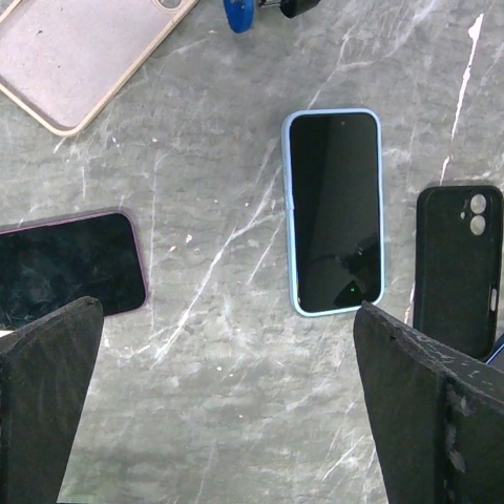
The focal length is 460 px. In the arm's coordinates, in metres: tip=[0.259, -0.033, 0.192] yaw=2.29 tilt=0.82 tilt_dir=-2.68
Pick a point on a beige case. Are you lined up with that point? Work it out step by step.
Beige case: at (61, 49)
Going straight down, the gripper lands at: (170, 253)
Offset right in the picture ≈ -0.069 m
Offset up in the picture ≈ 0.132 m
Picture right, in the arm's axes = (cos(yaw), sin(yaw)) = (cos(2.29), sin(2.29)) = (-0.659, 0.752)
Picture up, in the arm's axes = (-sin(yaw), cos(yaw)) = (-0.752, -0.659)
Move = offset right * picture right + offset up * picture up = -0.069 * (-0.659, 0.752) + 0.132 * (-0.752, -0.659) = (-0.054, -0.139) m
New position = tip + move = (0.259, -0.033) + (-0.054, -0.139) = (0.205, -0.172) m
Distance to move = sqrt((-0.054)^2 + (-0.139)^2) = 0.149 m
Lined up (within 0.02 m)? 0.149 >= 0.02, so no
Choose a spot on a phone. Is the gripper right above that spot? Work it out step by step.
Phone: at (330, 137)
Going straight down, the gripper lands at: (170, 253)
Offset right in the picture ≈ 0.113 m
Offset up in the picture ≈ 0.085 m
Picture right, in the arm's axes = (cos(yaw), sin(yaw)) = (cos(2.29), sin(2.29)) = (-0.659, 0.752)
Picture up, in the arm's axes = (-sin(yaw), cos(yaw)) = (-0.752, -0.659)
Move = offset right * picture right + offset up * picture up = 0.113 * (-0.659, 0.752) + 0.085 * (-0.752, -0.659) = (-0.138, 0.029) m
New position = tip + move = (0.259, -0.033) + (-0.138, 0.029) = (0.121, -0.004) m
Distance to move = sqrt((-0.138)^2 + 0.029^2) = 0.141 m
Lined up (within 0.02 m)? 0.141 >= 0.02, so no
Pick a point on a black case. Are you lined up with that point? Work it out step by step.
Black case: at (457, 256)
Going straight down, the gripper lands at: (170, 253)
Offset right in the picture ≈ 0.237 m
Offset up in the picture ≈ -0.006 m
Picture right, in the arm's axes = (cos(yaw), sin(yaw)) = (cos(2.29), sin(2.29)) = (-0.659, 0.752)
Picture up, in the arm's axes = (-sin(yaw), cos(yaw)) = (-0.752, -0.659)
Move = offset right * picture right + offset up * picture up = 0.237 * (-0.659, 0.752) + (-0.006) * (-0.752, -0.659) = (-0.152, 0.182) m
New position = tip + move = (0.259, -0.033) + (-0.152, 0.182) = (0.107, 0.149) m
Distance to move = sqrt((-0.152)^2 + 0.182^2) = 0.237 m
Lined up (within 0.02 m)? 0.237 >= 0.02, so no
